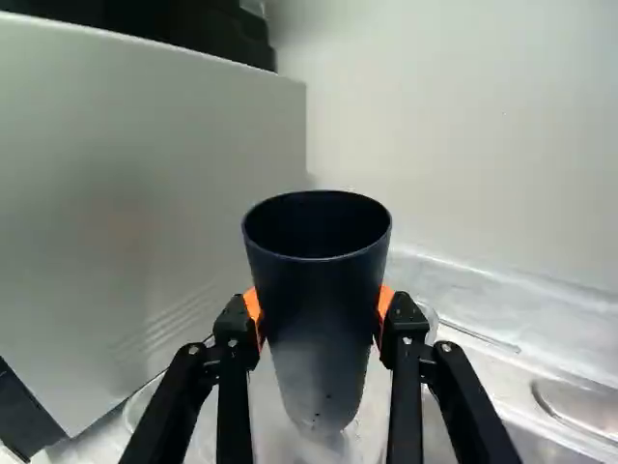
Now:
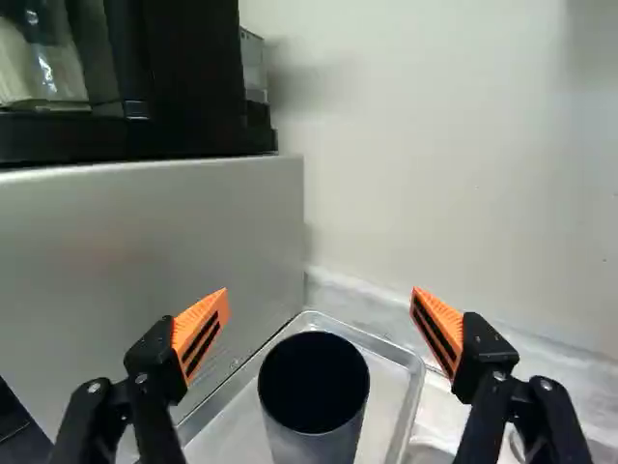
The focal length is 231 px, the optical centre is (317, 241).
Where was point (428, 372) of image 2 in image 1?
[442, 326]
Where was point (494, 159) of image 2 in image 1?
[524, 74]
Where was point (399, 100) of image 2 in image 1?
[415, 12]
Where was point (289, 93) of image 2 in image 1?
[289, 19]
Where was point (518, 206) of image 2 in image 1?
[548, 129]
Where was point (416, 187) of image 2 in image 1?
[433, 117]
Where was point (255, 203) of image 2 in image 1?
[251, 124]
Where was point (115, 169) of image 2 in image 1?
[81, 30]
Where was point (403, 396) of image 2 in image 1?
hidden
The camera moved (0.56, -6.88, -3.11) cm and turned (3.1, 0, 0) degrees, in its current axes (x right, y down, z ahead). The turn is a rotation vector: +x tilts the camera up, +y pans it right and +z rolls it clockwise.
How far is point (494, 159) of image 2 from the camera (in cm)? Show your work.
In image 1: (524, 74)
Lens distortion: too large to triangulate
Depth ≈ 29.2 cm
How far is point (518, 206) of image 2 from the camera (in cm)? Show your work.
In image 1: (548, 129)
Lens distortion: too large to triangulate
Depth ≈ 29.4 cm
